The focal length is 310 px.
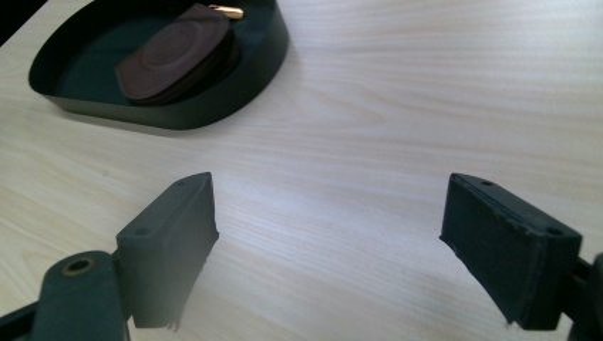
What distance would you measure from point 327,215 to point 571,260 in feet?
0.395

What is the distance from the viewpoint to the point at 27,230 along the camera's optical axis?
24.6 centimetres

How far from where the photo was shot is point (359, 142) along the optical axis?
19.4 centimetres

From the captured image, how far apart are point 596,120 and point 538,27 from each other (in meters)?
0.074

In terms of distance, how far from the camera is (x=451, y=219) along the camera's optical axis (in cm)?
9.5

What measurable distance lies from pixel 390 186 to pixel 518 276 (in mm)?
106

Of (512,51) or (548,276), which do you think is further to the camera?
(512,51)

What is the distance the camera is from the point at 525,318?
0.223ft

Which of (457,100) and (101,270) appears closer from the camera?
(101,270)

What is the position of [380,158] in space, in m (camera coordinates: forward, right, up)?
(0.184, 0.047, 0.007)

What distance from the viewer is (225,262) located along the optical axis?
0.182 metres

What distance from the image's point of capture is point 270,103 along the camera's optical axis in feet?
0.765

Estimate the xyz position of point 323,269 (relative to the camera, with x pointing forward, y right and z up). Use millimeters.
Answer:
(163, 12, -52)

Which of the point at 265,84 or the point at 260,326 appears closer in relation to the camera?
the point at 260,326

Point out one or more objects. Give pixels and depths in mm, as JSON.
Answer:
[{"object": "tray", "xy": [214, 107], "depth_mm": 227}]

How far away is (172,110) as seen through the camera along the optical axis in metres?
0.225

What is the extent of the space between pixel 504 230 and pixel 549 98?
14.3cm

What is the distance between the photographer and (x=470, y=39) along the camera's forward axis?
20.6cm
